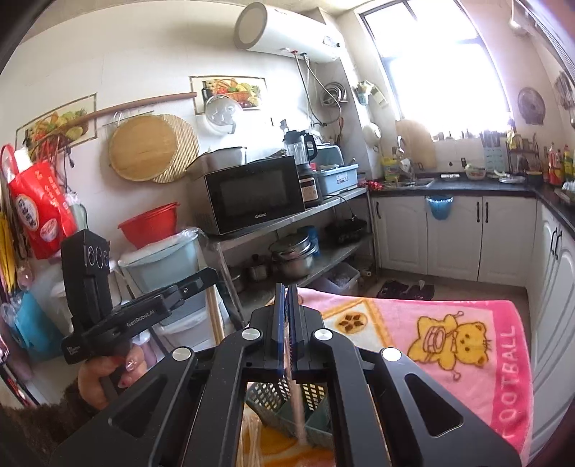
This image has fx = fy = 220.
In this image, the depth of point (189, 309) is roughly 836 millimetres.
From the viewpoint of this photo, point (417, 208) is 1279 millimetres away.
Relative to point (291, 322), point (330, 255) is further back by 1290 millimetres.
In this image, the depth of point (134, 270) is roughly 675 millimetres.
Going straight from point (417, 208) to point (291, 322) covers 1491 millimetres.
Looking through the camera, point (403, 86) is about 1480 millimetres away.
